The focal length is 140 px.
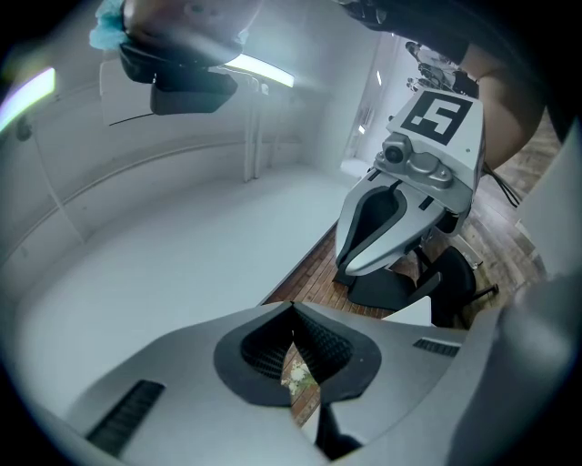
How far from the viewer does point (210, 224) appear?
113.0cm

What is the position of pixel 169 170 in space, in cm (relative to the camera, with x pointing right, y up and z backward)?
(-136.7, 70.5, -116.3)

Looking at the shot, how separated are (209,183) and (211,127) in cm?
73.0

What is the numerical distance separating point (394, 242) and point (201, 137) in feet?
6.863

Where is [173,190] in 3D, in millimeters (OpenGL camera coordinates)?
(-1423, 515, -1317)

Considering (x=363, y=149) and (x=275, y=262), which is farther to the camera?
(x=363, y=149)

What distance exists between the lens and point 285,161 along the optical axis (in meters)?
2.776

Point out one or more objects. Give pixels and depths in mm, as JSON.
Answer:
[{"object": "white worktop", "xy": [182, 265], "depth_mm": 798}]

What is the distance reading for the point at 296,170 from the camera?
104.64 inches

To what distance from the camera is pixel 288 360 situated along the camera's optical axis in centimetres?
65.2

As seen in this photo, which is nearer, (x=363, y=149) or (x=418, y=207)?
(x=418, y=207)

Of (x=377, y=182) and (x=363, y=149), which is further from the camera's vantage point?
(x=363, y=149)

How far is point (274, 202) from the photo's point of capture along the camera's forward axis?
1.601 metres

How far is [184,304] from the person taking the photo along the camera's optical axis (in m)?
0.633

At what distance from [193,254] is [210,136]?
153.6 cm

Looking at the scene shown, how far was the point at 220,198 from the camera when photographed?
1438 mm

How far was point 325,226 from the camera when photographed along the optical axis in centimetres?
148.9

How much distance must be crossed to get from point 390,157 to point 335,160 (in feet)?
10.657
